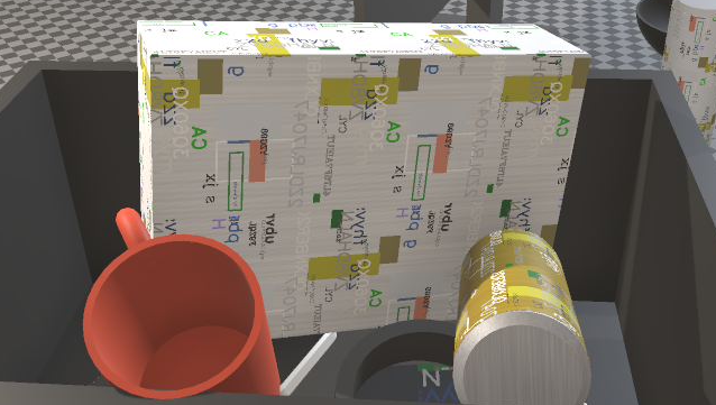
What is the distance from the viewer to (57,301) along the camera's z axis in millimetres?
590

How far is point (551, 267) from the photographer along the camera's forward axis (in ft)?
1.352

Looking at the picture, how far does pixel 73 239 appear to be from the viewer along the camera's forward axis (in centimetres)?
61.3

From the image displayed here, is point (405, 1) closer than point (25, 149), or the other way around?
point (25, 149)

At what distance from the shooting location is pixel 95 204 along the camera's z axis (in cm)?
61.1

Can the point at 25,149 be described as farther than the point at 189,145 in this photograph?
Yes

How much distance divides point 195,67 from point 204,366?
5.28 inches

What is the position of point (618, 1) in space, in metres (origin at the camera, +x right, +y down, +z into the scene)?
(0.328, -0.252, 1.122)

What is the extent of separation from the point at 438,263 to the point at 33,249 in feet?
0.842

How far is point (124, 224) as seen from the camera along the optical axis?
14.18 inches

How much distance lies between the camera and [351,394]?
0.416 m

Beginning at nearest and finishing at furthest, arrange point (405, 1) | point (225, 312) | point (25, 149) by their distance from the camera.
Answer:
point (225, 312), point (25, 149), point (405, 1)

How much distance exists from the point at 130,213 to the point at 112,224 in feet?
0.871

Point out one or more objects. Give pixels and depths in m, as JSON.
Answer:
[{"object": "can", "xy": [700, 51], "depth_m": 0.732}, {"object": "mug", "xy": [179, 319], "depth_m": 0.401}, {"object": "box", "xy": [355, 154], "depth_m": 0.432}]

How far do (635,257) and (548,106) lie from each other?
0.148 meters

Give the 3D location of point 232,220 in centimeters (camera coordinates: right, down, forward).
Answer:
(-6.0, 0.9, 42.7)

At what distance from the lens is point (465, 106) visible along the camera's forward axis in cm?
44.0

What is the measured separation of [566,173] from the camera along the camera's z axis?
0.476 meters
